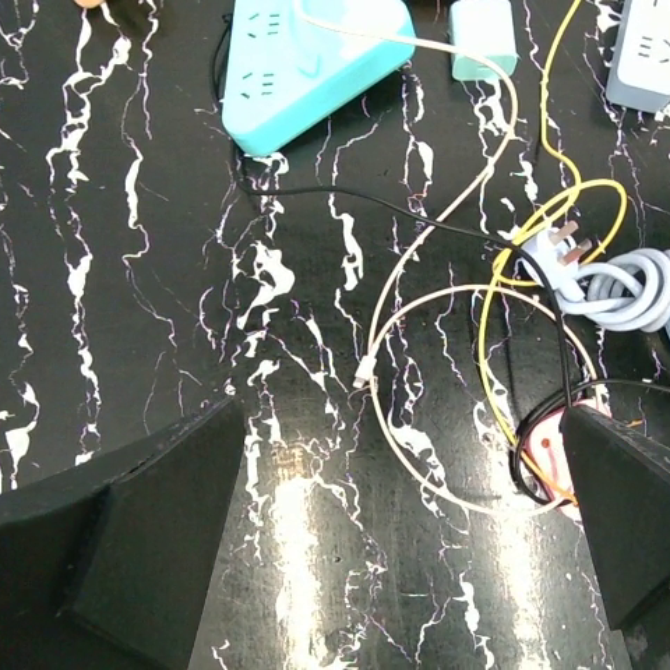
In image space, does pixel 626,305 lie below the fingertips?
No.
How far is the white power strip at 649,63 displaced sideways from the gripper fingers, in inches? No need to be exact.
Approximately 6 inches right.
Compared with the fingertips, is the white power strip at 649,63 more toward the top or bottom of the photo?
The white power strip at 649,63 is nearer the top of the photo than the fingertips.
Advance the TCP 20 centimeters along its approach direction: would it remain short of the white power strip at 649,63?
Yes.
